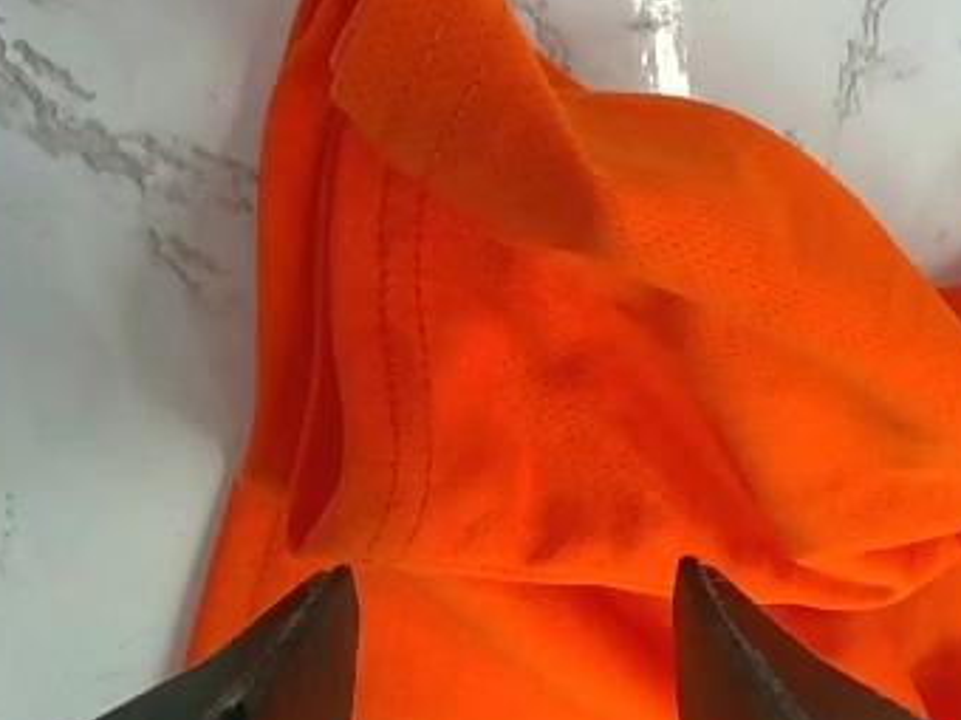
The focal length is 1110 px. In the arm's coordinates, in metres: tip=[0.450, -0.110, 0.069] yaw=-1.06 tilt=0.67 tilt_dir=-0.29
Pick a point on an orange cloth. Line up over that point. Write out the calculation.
Orange cloth: at (589, 340)
Where the gripper would land: (419, 504)
Error right in the image ≈ 0.038 m
Error up in the image ≈ 0.017 m
Image right, in the arm's axes = (cos(yaw), sin(yaw)) = (cos(-1.06), sin(-1.06)) = (0.489, -0.872)
Image up, in the arm's axes = (-sin(yaw), cos(yaw)) = (0.872, 0.489)
Move = error right × image right + error up × image up = 0.038 × (0.489, -0.872) + 0.017 × (0.872, 0.489) = (0.033, -0.025) m
Goal = tip + move = (0.450, -0.110) + (0.033, -0.025) = (0.483, -0.135) m
Length of the move = √(0.033² + (-0.025)²) = 0.041 m
Lined up to begin with (within 0.02 m)? 0.041 ≥ 0.02, so no
